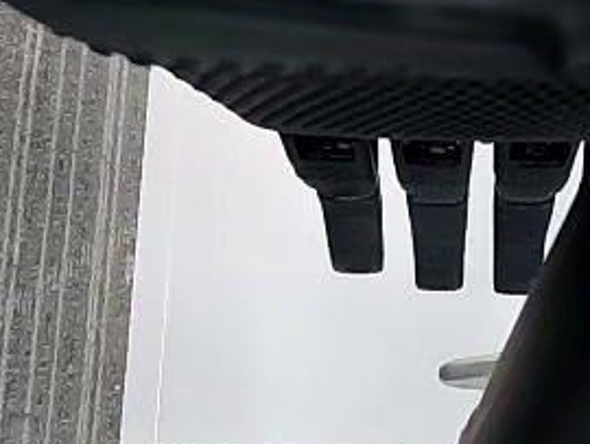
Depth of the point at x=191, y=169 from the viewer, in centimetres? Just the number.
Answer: 61
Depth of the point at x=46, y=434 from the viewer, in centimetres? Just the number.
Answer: 63
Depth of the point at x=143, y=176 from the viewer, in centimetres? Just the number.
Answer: 73
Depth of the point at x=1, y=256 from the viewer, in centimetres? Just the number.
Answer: 66
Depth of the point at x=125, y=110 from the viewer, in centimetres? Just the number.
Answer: 75
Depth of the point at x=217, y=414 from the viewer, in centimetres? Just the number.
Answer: 48
